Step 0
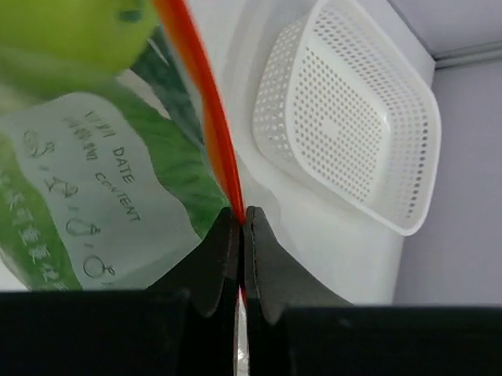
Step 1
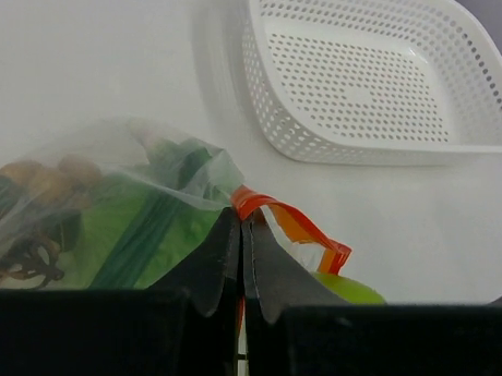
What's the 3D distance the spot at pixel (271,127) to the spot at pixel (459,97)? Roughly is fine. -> 32 cm
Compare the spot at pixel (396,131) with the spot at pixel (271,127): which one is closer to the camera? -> the spot at pixel (271,127)
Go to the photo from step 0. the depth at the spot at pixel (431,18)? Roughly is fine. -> 80 cm
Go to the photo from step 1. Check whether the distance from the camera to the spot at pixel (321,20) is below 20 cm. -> no
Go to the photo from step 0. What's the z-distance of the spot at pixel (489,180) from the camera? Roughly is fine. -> 77 cm
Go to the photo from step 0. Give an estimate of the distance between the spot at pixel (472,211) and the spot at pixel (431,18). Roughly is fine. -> 37 cm
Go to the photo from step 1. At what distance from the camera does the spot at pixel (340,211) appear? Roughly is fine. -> 45 cm
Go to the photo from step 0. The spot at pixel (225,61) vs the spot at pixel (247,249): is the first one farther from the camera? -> yes
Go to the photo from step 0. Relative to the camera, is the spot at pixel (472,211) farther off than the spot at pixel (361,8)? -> yes
